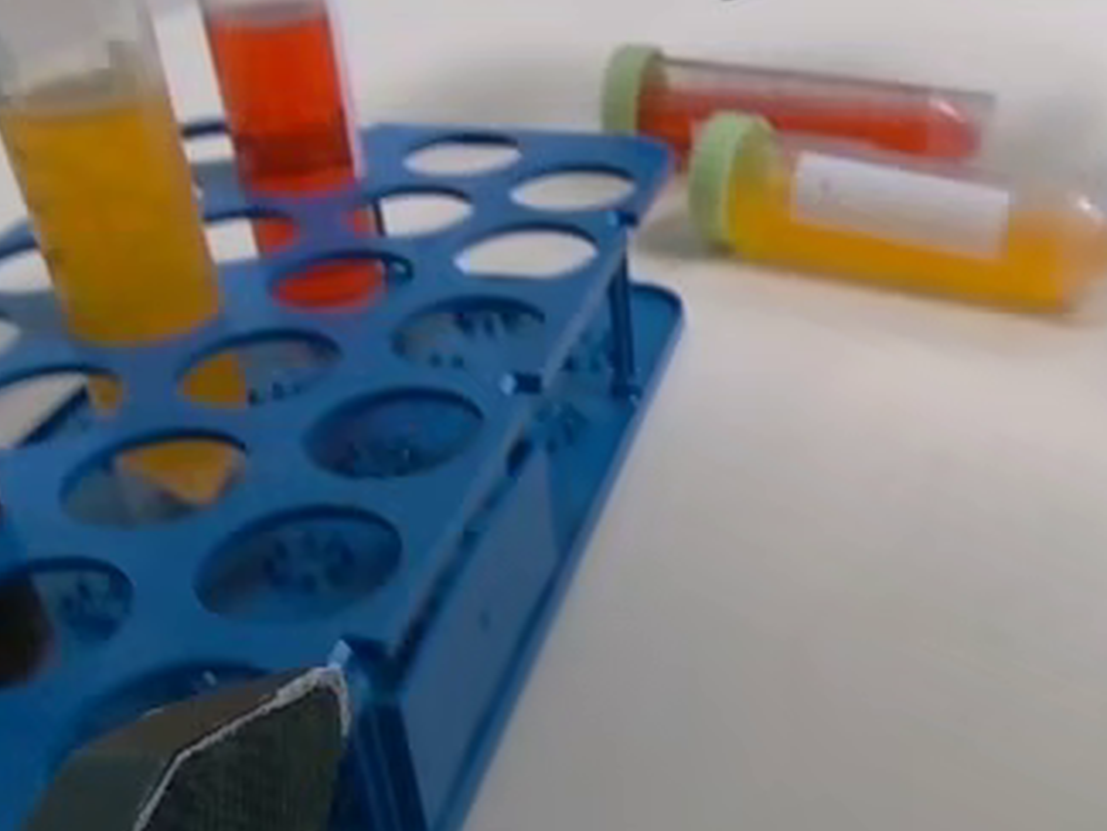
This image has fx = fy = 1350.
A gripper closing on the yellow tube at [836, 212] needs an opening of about 30mm.
